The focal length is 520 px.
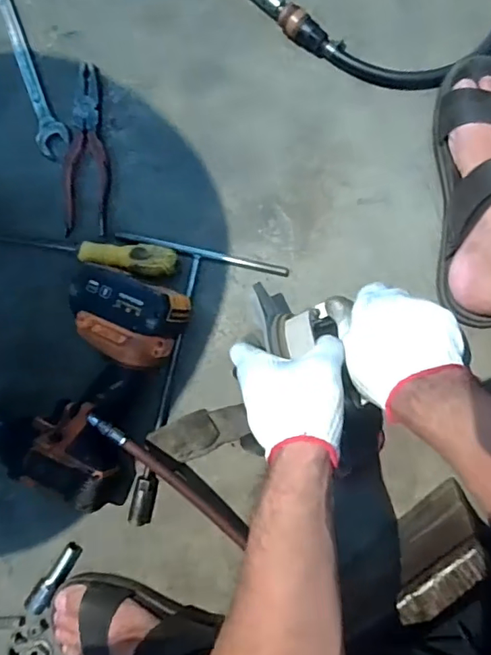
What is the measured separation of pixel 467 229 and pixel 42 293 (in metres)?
0.464

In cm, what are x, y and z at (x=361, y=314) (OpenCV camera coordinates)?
(9.6, -1.2, 43.1)

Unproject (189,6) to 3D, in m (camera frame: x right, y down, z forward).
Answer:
(-0.065, -0.368, 0.573)

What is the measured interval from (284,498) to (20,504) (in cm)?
39.5

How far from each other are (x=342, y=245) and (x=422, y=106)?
0.168 meters

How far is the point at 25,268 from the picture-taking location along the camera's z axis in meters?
0.613

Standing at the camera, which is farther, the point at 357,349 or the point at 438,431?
the point at 357,349

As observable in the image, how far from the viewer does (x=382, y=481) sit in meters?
0.547

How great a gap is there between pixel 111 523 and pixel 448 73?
0.595 meters

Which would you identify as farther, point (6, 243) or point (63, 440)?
point (6, 243)

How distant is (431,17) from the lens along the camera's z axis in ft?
1.737

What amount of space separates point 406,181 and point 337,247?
0.100 m

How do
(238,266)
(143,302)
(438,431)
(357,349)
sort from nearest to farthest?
(438,431) < (357,349) < (143,302) < (238,266)

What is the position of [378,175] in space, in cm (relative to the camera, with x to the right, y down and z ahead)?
(14.1, -16.2, 54.0)

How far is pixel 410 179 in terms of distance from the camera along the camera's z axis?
1.753 feet

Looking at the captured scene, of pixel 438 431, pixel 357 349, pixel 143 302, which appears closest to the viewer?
pixel 438 431

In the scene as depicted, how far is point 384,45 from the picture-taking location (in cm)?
53.6

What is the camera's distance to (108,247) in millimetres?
569

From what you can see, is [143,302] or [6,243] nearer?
[143,302]

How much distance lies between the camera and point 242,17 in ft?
1.838

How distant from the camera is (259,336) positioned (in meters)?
0.479

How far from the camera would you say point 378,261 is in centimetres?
54.2

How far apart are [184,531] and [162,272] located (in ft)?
0.914
